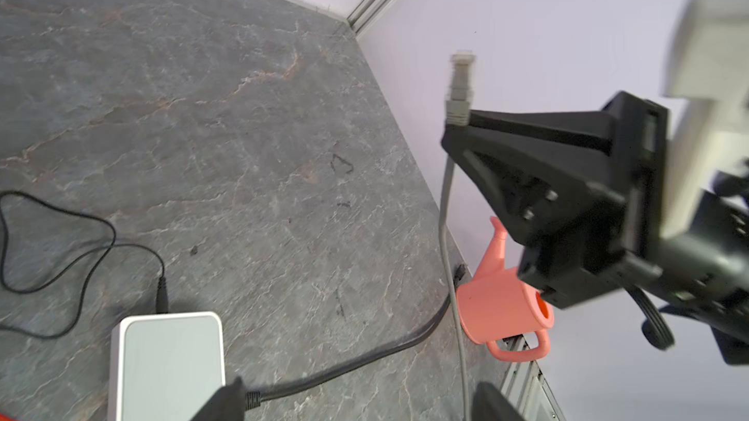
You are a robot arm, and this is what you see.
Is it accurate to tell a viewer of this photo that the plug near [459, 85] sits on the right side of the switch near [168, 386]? yes
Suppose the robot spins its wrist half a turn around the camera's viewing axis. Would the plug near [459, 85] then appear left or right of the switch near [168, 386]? left
